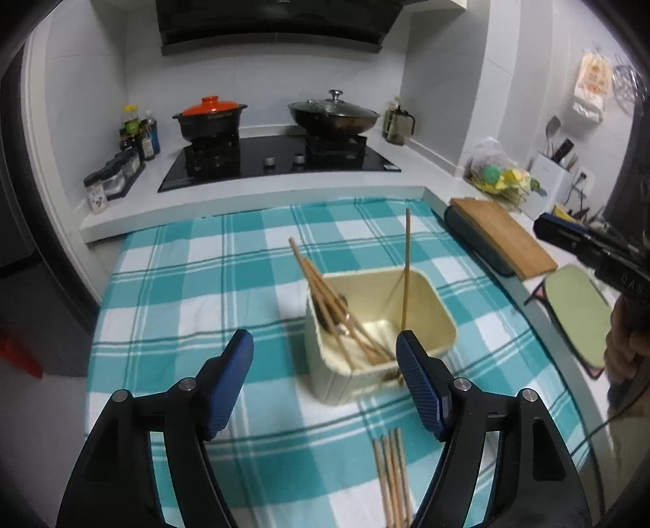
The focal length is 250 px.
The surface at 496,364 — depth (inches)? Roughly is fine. 14 inches
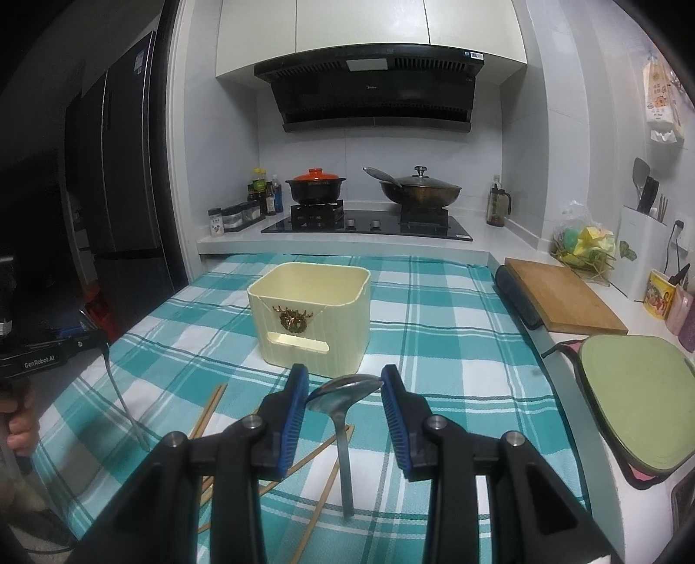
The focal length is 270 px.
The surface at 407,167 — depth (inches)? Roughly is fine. 45 inches
